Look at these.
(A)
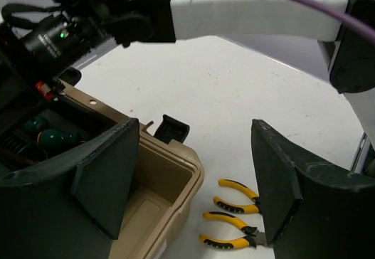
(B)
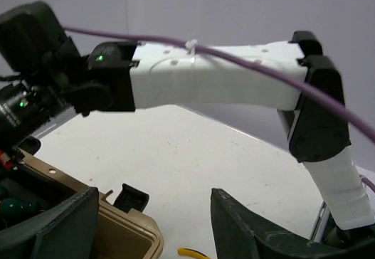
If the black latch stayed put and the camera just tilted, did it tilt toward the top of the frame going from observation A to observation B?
yes
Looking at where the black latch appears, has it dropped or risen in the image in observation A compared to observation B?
risen
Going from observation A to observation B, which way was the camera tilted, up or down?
up
